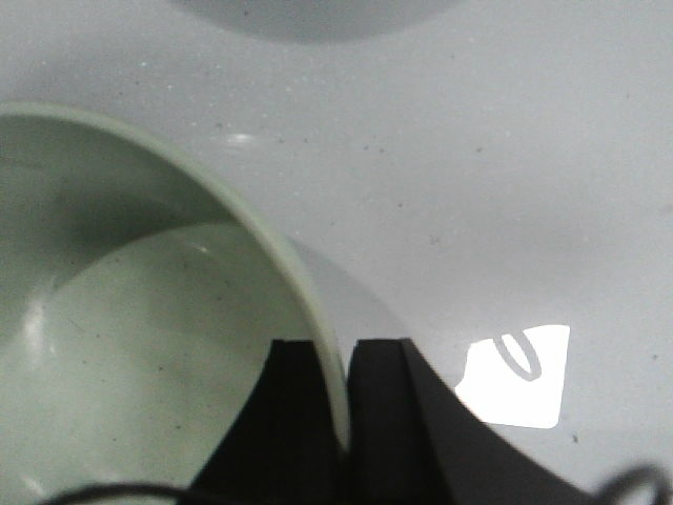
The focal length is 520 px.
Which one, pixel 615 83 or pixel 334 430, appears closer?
pixel 334 430

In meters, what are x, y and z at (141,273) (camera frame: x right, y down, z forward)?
(-0.060, 0.010, 0.162)

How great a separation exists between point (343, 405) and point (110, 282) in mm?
100

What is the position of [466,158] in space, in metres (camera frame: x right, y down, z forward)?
(0.039, -0.024, 0.152)

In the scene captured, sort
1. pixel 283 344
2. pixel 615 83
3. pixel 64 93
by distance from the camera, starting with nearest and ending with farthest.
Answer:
pixel 283 344 → pixel 615 83 → pixel 64 93

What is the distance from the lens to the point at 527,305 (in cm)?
15.5

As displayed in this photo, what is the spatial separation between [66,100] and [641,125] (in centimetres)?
17.2

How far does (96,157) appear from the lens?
0.14 meters

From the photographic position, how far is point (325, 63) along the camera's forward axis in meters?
0.15

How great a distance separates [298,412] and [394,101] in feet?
0.32

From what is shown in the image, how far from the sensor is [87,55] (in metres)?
0.16

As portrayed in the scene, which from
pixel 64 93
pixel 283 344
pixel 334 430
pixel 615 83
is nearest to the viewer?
pixel 334 430

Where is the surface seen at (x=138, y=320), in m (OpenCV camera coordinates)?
(-0.061, 0.025, 0.162)

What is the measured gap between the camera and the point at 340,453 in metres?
0.08

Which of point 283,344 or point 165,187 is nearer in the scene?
point 283,344

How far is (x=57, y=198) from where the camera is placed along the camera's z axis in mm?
143

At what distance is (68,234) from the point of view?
0.15 metres

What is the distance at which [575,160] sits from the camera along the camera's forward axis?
0.15 meters

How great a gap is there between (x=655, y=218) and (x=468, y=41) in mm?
73

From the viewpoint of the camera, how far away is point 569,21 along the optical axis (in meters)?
0.14

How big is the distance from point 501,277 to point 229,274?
3.24 inches

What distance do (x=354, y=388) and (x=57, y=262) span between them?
109 millimetres

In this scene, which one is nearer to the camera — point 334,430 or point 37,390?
point 334,430
